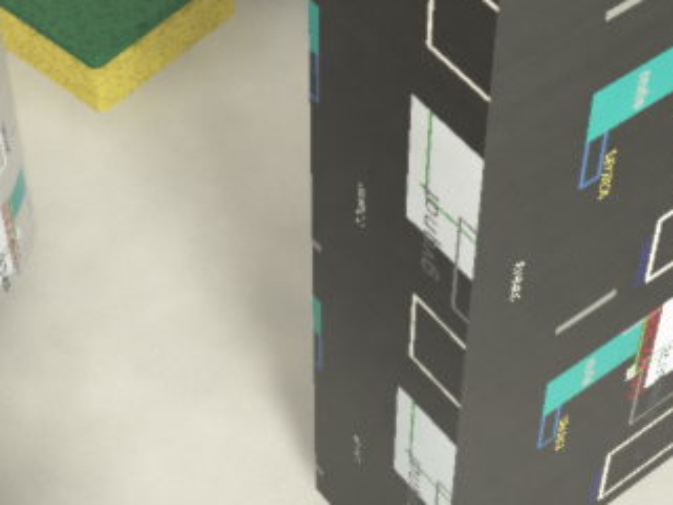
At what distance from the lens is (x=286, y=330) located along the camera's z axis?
549 millimetres

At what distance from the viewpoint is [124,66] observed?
0.595 meters

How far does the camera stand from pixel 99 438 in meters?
0.525

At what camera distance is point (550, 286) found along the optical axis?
0.391 m
